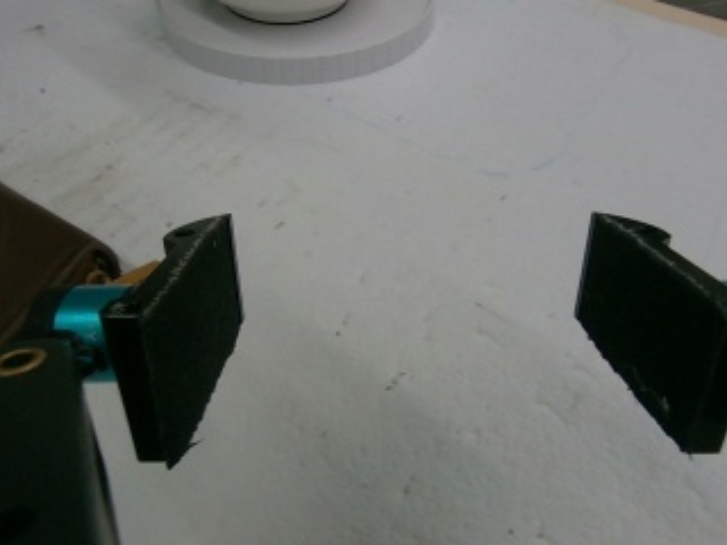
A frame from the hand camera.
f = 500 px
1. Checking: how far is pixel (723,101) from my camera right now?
approx. 25.3 centimeters
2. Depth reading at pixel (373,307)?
approx. 17.5 centimeters
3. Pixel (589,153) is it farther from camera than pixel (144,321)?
yep
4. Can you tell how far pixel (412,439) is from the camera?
approx. 14.6 centimeters
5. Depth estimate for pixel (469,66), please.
approx. 27.0 centimeters
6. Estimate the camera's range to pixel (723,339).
approx. 7.1 centimeters
